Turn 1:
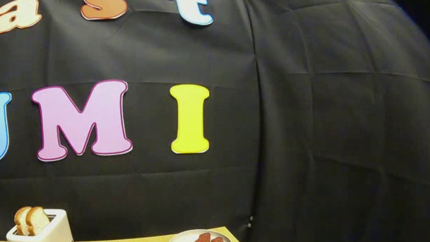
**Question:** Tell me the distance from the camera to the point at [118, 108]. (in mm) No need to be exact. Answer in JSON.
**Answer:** {"result_mm": 779}

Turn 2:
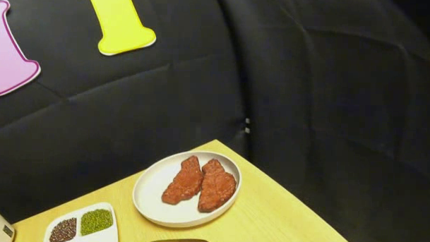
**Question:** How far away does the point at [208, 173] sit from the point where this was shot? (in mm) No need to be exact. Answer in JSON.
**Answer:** {"result_mm": 409}

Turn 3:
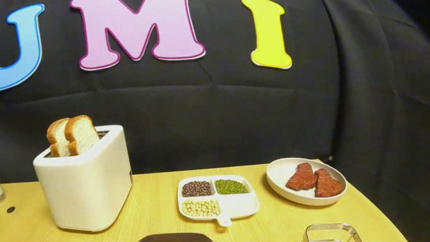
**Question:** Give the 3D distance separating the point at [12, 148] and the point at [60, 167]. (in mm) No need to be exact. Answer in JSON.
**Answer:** {"result_mm": 441}

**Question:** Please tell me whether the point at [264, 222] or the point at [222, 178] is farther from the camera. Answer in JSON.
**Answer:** {"result": "point at [222, 178]"}

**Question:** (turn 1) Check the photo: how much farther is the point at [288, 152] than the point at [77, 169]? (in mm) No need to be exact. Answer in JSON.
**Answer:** {"result_mm": 305}

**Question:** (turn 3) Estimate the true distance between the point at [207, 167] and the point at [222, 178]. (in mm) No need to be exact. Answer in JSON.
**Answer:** {"result_mm": 200}

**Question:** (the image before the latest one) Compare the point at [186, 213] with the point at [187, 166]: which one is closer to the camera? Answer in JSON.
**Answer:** {"result": "point at [186, 213]"}

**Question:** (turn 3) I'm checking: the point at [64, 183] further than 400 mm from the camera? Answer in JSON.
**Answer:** {"result": false}

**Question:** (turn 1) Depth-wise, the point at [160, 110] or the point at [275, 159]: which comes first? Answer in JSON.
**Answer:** {"result": "point at [160, 110]"}

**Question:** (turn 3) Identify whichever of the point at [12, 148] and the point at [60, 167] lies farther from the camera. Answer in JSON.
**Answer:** {"result": "point at [12, 148]"}

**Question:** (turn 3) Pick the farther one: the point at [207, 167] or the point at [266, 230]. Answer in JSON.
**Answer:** {"result": "point at [207, 167]"}

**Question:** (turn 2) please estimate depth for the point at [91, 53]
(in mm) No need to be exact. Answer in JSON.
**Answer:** {"result_mm": 498}

